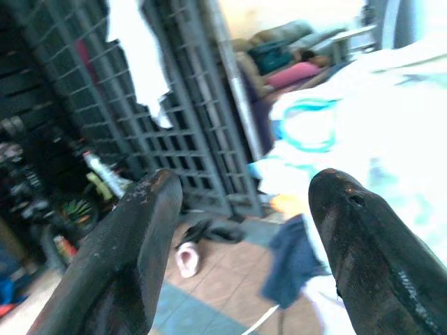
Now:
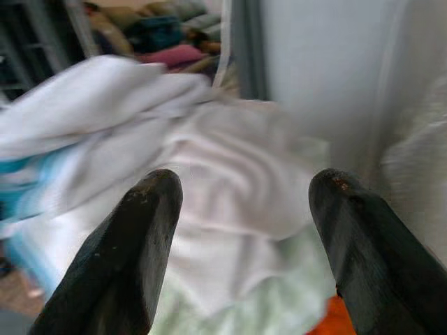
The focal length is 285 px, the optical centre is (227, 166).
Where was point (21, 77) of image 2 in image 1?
[182, 100]
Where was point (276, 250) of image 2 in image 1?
out of view
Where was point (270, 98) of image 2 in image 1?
hidden
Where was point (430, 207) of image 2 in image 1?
out of view
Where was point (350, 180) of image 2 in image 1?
on the gripper
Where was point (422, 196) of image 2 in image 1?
out of view
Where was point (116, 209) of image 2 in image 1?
on the gripper
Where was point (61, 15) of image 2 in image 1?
[214, 50]
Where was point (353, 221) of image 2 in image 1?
on the gripper
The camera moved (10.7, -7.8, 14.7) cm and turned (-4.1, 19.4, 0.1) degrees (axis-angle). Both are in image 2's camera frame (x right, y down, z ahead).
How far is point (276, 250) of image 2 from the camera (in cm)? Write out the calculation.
In image 1: out of view, so can't triangulate
Depth ≈ 22.1 cm
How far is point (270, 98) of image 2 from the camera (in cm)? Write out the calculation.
In image 1: hidden, so can't triangulate
Depth ≈ 83.0 cm
